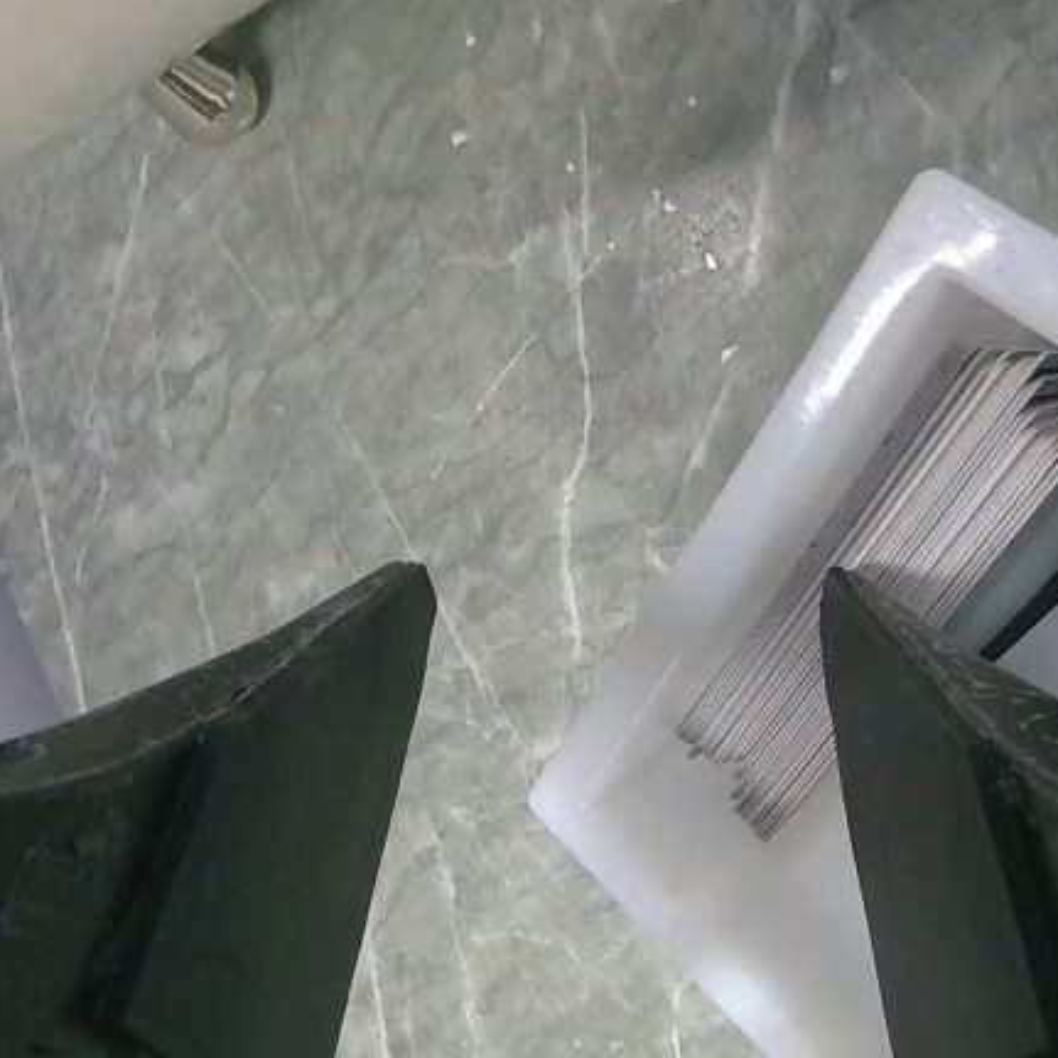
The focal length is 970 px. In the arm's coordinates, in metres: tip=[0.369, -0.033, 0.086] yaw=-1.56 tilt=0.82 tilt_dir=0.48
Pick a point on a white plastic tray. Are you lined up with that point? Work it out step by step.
White plastic tray: pixel (764, 921)
Where the gripper would land, going straight down: (668, 596)
Gap right in the image: about 0.014 m
Gap up in the image: about -0.056 m
Image right, in the arm's axes = (cos(yaw), sin(yaw)) = (cos(-1.56), sin(-1.56)) = (0.011, -1.000)
Image up, in the arm's axes = (-sin(yaw), cos(yaw)) = (1.000, 0.011)
Move = gap right * image right + gap up * image up = 0.014 * (0.011, -1.000) + (-0.056) * (1.000, 0.011) = (-0.056, -0.015) m
New position = tip + move = (0.369, -0.033) + (-0.056, -0.015) = (0.313, -0.048) m
Length of the move = sqrt((-0.056)^2 + (-0.015)^2) = 0.058 m
Lined up (within 0.02 m)? 0.058 >= 0.02, so no
